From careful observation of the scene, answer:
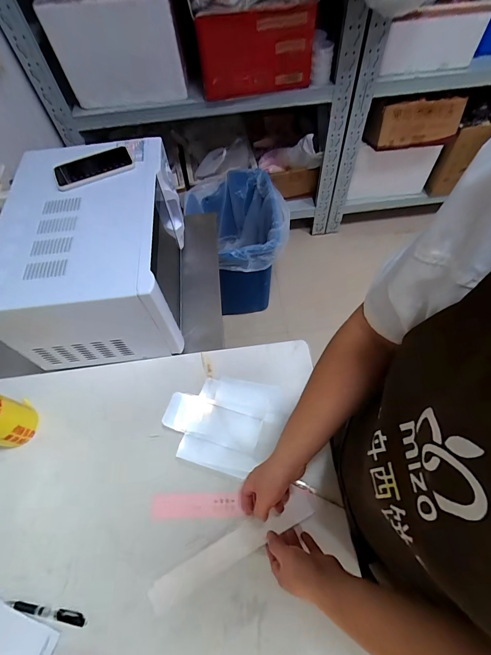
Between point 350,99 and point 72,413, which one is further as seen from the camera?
point 350,99

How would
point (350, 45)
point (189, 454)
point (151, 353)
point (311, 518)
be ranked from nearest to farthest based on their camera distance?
point (311, 518) → point (189, 454) → point (151, 353) → point (350, 45)

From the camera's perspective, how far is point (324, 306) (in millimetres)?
2177

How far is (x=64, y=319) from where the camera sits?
604 mm

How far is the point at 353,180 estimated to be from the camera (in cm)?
170.1

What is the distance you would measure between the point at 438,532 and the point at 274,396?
0.437 m

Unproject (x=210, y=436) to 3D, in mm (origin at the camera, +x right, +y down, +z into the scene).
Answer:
(-69, 216, 663)

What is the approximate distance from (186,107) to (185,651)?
1.554 meters

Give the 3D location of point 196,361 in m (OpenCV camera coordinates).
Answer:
(-0.114, 0.079, 0.779)

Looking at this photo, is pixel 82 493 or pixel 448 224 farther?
pixel 82 493

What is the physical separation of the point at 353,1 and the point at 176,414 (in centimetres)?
142.1

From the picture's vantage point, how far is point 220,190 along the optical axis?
5.112ft

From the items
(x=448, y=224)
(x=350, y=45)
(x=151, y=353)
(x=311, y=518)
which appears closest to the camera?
(x=448, y=224)

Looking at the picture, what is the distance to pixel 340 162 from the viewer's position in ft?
5.145

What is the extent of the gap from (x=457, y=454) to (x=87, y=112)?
164.5 cm

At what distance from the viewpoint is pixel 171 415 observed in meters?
0.671

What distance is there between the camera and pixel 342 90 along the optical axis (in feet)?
4.311

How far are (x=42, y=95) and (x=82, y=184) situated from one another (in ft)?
2.886

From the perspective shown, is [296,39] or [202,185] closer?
[296,39]

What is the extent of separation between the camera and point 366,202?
186.2 centimetres

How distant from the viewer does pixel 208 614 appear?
53.7cm

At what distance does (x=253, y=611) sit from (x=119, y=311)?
21.32 inches

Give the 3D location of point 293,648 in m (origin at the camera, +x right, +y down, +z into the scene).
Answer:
(0.075, 0.494, 0.515)
